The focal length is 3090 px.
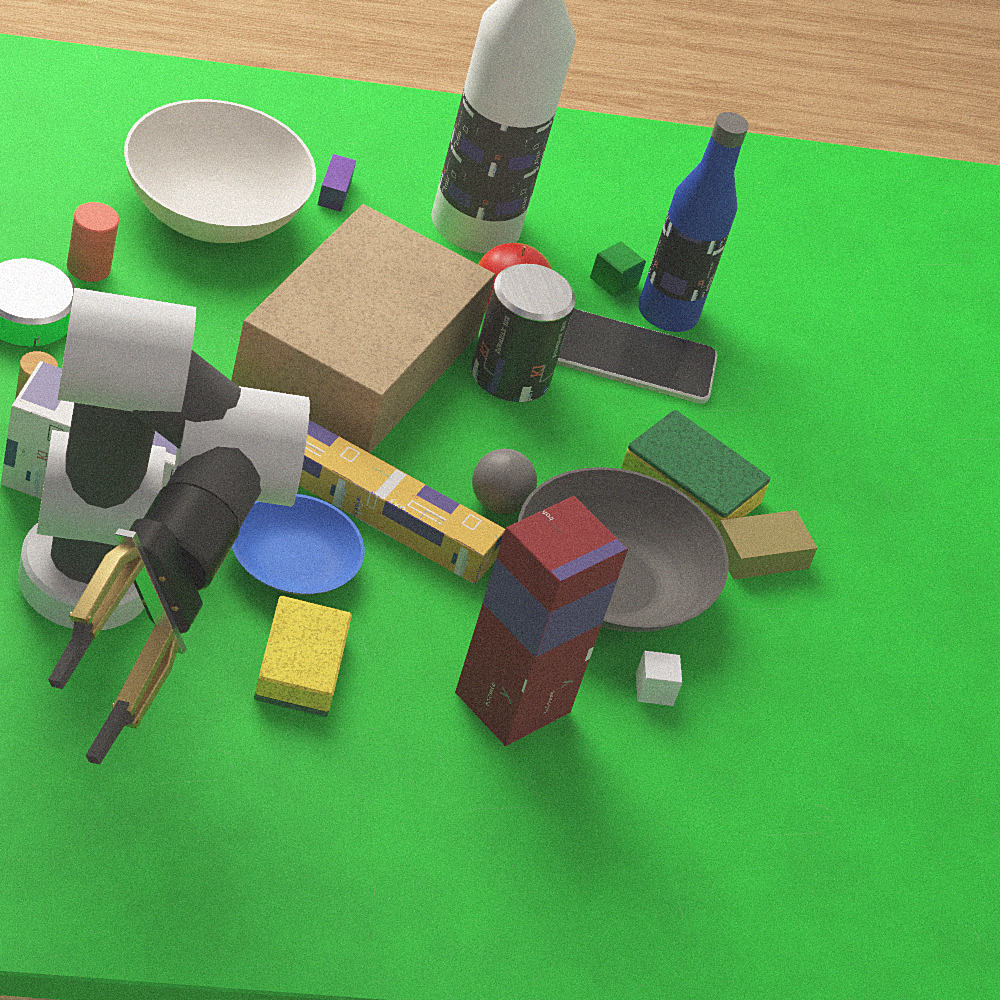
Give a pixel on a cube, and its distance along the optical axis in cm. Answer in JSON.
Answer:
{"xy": [658, 678], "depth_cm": 256.3}

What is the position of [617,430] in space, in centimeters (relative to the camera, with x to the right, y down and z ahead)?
(10.7, -6.3, 280.8)

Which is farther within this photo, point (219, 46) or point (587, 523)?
point (219, 46)

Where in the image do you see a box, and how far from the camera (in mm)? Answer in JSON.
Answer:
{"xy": [399, 505], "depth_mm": 2631}

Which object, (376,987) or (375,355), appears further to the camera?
(375,355)

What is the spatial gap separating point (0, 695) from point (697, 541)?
0.628m

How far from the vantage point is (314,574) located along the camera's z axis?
8.529 feet

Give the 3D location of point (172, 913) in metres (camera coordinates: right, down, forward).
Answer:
(-0.247, 0.312, 2.332)

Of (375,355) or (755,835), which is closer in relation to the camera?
(755,835)

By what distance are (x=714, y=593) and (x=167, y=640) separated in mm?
559

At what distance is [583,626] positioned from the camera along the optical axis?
8.071 ft

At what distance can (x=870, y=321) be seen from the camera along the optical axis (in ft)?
9.816

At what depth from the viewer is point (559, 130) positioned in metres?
3.097

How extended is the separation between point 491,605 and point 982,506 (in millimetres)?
595

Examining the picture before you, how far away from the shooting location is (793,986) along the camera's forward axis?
240.9 centimetres

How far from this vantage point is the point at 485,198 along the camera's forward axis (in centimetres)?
289.3

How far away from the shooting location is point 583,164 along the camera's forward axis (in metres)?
3.067

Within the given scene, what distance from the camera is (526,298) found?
107.83 inches

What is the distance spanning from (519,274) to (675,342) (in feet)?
0.683
